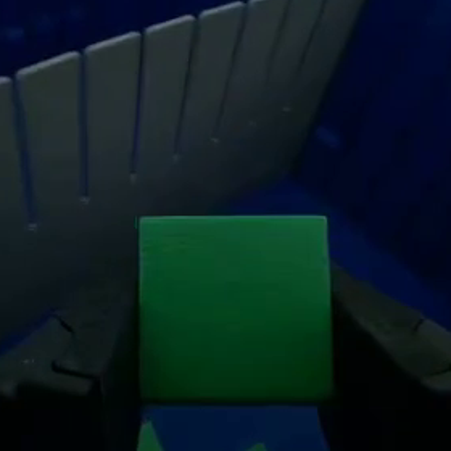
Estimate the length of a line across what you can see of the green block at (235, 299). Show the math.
True span ~ 3.0 cm
Endpoints: (235, 216), (235, 403)
Span in the image = 403 - 216 = 187 px
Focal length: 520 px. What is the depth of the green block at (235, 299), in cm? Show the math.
Distance = focal length * true span / span in the image = 520 * 3.0 / 187 = 8.3 cm
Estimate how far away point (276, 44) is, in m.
0.301
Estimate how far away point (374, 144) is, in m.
0.359
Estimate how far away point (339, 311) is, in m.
0.080
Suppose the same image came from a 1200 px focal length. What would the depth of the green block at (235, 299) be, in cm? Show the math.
Distance = focal length * true span / span in the image = 1200 * 3.0 / 187 = 19.3 cm
